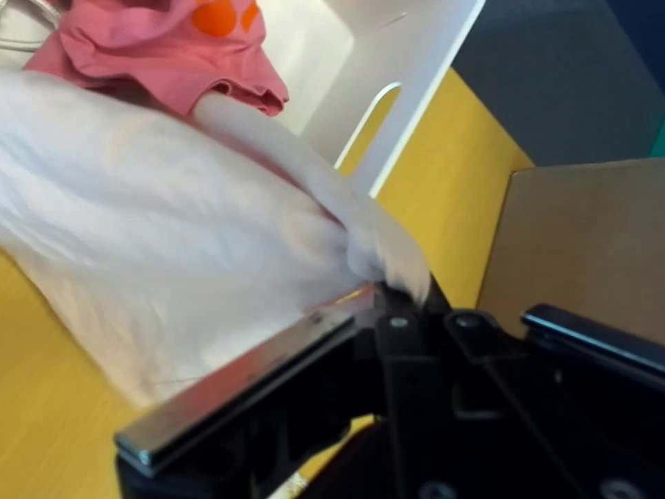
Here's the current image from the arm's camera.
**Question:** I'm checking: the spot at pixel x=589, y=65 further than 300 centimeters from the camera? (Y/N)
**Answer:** N

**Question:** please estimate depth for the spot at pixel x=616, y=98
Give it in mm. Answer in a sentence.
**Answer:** The range from the camera to the spot at pixel x=616, y=98 is 1949 millimeters.

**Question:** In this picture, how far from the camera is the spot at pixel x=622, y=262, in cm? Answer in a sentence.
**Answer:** Along the camera's viewing axis, the spot at pixel x=622, y=262 is 50.0 centimeters out.

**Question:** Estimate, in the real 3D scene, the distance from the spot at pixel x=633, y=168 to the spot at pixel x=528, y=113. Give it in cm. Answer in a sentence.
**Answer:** The straight-line distance between the spot at pixel x=633, y=168 and the spot at pixel x=528, y=113 is 128.7 centimeters.

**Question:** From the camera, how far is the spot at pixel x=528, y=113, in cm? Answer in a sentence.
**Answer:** The depth of the spot at pixel x=528, y=113 is 170.2 centimeters.

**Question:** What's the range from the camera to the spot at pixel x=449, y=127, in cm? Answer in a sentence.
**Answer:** From the viewpoint of this photo, the spot at pixel x=449, y=127 is 58.1 centimeters away.

